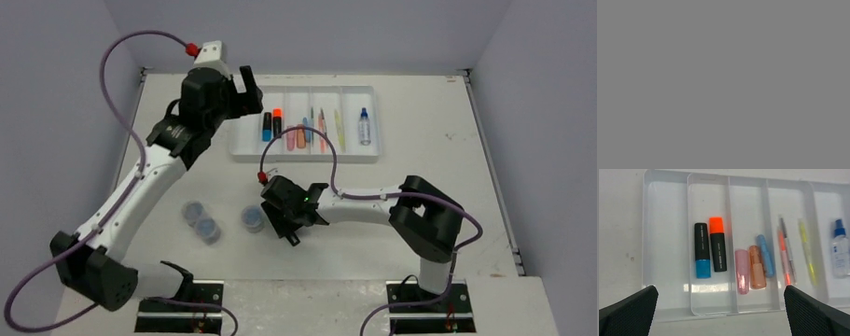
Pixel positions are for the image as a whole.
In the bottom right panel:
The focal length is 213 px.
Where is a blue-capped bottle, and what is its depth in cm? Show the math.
Position in the image: (840, 249)
Opposite edges: (835, 220), (843, 277)
Size in the image = sqrt((843 - 835)^2 + (277 - 220)^2) = 58 px
Actual size ≈ 12.9 cm
Distance from the camera = focal length * actual size / size in the image = 213 * 12.9 / 58 = 47.4 cm
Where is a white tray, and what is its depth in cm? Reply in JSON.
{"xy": [665, 242], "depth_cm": 39.3}
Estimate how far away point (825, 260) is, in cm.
46.2
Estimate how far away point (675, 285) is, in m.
0.383
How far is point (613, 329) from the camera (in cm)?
9.3
